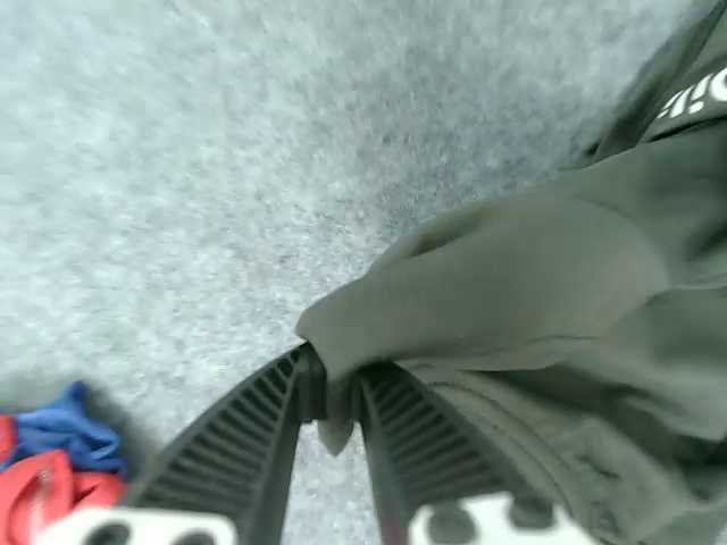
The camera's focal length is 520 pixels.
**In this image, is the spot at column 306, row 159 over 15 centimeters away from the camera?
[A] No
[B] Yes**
B

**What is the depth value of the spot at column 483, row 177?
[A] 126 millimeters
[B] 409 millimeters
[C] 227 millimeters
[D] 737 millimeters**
C

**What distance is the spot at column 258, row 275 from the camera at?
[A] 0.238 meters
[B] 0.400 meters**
A

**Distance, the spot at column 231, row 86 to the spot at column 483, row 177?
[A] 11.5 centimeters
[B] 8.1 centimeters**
A

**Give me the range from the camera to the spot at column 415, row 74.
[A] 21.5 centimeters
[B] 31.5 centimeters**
A

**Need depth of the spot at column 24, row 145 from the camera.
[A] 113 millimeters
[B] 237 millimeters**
B

